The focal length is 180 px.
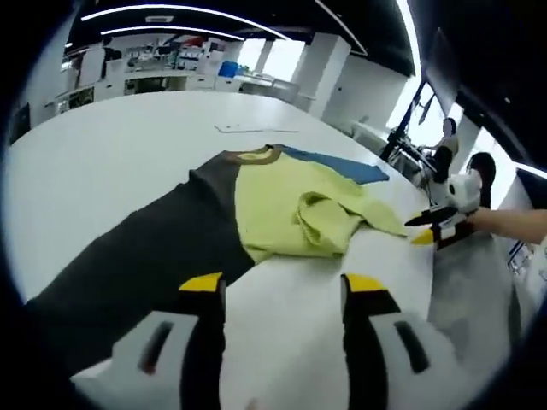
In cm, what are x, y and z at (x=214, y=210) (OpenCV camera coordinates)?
(-8.2, 1.3, 21.2)

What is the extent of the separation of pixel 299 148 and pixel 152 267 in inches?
17.44

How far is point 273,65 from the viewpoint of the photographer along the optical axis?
16.292 ft

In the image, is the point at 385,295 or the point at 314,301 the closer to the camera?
the point at 385,295

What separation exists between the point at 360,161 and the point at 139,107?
0.822 m

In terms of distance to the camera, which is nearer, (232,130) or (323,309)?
(323,309)

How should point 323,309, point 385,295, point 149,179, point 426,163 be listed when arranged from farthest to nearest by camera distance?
point 426,163
point 149,179
point 323,309
point 385,295

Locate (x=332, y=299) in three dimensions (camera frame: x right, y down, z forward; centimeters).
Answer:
(5.6, 11.0, 17.3)

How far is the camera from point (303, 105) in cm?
380.2

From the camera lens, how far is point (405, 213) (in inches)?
16.54

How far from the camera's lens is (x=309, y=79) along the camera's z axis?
372.8 cm

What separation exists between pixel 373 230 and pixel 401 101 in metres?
5.095

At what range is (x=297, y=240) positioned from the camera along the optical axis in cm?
21.2

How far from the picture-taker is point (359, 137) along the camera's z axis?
7.636ft

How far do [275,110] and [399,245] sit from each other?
768 mm

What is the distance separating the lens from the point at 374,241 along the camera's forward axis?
0.911 feet

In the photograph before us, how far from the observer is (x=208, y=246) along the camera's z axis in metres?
0.173
